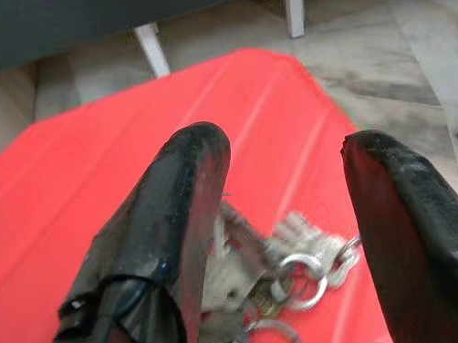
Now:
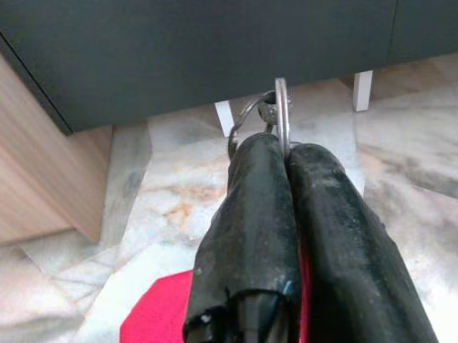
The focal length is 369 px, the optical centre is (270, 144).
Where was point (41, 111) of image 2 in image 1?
out of view
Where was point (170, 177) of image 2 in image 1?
hidden
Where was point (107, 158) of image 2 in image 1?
[29, 115]
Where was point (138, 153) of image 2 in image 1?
[64, 111]
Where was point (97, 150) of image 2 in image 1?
[14, 104]
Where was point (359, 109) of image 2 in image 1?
[294, 35]
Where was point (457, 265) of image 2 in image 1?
hidden
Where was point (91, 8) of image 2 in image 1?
out of view
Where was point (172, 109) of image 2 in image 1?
[88, 39]
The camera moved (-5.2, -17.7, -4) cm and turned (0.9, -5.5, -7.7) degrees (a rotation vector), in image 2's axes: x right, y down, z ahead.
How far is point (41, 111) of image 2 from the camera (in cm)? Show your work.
Same point in image 1: out of view, so can't triangulate
Estimated depth ≈ 78.9 cm
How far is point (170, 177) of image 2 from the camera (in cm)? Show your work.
Same point in image 1: hidden, so can't triangulate
Estimated depth ≈ 102.8 cm
